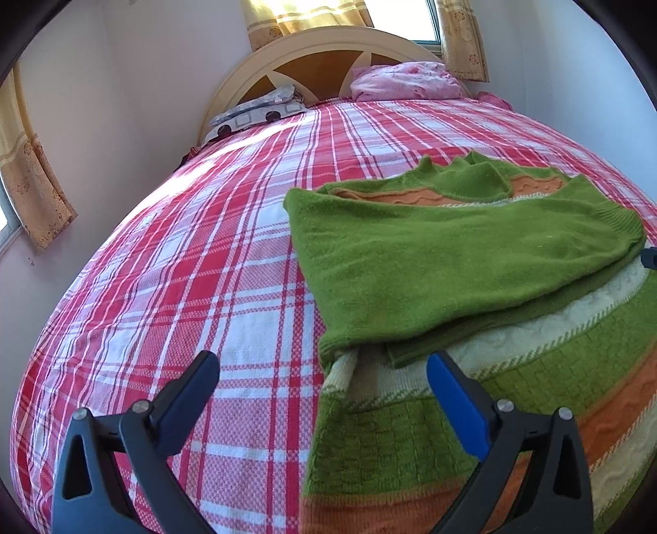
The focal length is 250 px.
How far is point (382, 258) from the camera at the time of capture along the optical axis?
0.158 metres

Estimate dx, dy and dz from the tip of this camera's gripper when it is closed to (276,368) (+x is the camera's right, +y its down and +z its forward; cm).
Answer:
(-2.7, 1.9, 1.6)

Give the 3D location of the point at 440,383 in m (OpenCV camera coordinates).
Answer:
(0.049, 0.042, 0.089)

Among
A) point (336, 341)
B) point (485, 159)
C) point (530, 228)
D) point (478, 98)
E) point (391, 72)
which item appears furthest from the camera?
point (478, 98)

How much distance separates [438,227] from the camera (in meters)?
0.178

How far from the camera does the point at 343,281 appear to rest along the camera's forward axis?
0.491 ft

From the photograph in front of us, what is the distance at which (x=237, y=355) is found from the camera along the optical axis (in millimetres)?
159

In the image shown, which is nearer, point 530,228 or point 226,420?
point 226,420

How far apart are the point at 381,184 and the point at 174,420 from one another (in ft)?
0.894

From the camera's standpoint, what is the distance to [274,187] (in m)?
0.335

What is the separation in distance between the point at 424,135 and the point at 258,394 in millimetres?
513

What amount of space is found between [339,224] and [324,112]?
0.980 m

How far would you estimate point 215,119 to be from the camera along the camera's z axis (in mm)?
1112

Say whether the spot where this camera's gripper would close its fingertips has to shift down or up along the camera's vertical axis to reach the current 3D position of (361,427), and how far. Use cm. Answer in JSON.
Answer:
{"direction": "down", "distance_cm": 3.6}

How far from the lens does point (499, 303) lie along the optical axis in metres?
0.113

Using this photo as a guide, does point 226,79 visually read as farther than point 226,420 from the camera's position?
Yes

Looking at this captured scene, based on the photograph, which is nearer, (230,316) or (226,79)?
(230,316)

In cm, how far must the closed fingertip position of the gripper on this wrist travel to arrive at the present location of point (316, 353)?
2.1

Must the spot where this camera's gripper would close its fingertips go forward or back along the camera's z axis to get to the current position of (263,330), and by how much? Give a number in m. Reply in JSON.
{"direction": "forward", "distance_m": 0.040}

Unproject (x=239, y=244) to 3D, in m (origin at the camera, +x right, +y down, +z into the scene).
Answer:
(-0.087, -0.038, 0.257)

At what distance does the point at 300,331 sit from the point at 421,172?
231 mm

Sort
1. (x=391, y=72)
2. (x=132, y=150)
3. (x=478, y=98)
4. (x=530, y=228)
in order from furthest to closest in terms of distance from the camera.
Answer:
(x=132, y=150), (x=478, y=98), (x=391, y=72), (x=530, y=228)

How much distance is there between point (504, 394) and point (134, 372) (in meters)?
0.265

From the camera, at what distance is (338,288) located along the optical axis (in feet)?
0.480

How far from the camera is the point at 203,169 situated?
2.107ft

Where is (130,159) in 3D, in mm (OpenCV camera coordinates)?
(-1389, -884, 1277)

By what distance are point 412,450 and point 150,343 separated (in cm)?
22.1
